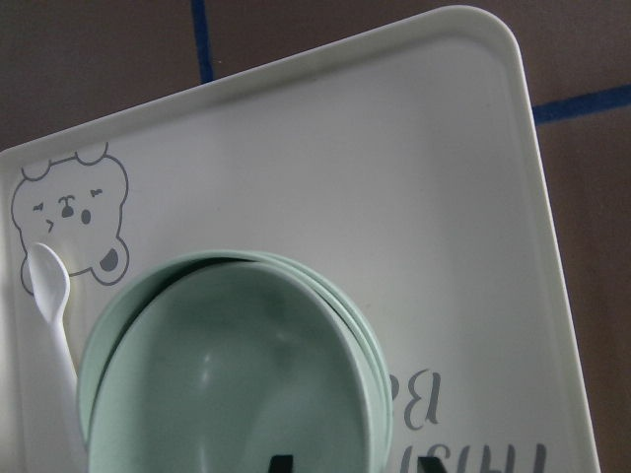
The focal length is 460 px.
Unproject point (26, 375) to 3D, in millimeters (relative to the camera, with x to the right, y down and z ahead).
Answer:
(-210, 102, 329)

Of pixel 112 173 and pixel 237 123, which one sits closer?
pixel 237 123

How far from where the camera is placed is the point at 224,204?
0.280 m

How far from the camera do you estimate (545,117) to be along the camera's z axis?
223 mm

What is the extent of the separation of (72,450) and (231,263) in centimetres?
20.7

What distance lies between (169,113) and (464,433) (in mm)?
255

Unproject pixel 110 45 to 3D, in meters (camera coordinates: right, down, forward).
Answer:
(-0.145, -0.133, 0.321)

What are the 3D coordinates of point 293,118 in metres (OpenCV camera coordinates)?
(-0.014, -0.068, 0.267)

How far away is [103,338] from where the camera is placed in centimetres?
21.5

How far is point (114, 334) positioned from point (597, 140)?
9.74 inches

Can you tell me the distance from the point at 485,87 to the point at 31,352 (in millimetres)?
347

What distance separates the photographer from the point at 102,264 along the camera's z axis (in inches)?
12.23

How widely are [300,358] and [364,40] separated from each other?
0.576 ft

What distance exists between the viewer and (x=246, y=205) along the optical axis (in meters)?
0.275

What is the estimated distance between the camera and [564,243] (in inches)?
8.57

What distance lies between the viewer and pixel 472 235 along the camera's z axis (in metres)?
0.230

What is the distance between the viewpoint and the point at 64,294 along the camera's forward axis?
30.9 centimetres

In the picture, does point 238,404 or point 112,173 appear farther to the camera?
point 112,173

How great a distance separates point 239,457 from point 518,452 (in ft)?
0.466

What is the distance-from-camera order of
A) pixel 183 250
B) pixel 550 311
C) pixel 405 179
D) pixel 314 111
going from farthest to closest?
pixel 183 250 > pixel 314 111 > pixel 405 179 > pixel 550 311

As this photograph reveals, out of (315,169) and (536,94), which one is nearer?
(536,94)

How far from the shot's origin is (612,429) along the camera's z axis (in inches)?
8.12

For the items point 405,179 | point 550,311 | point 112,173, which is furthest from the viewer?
point 112,173
